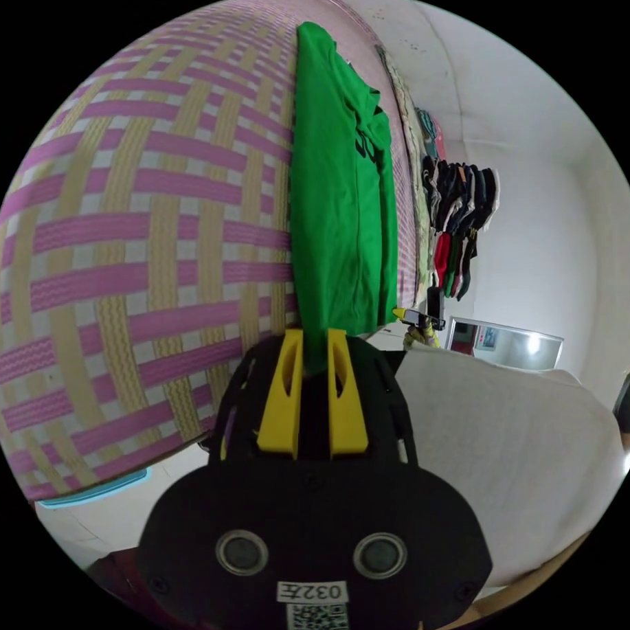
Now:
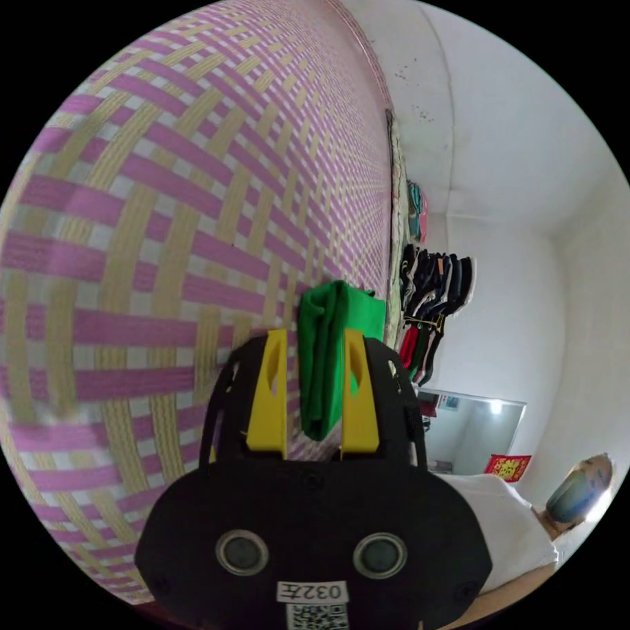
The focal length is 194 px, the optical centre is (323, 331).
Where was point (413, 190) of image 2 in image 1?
[424, 117]
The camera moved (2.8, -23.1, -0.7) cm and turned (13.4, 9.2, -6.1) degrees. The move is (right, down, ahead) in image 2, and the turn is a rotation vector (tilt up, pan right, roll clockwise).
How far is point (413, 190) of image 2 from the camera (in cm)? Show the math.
Match in image 1: (424, 117)
Lens distortion: too large to triangulate
Depth by eye ≈ 179.0 cm
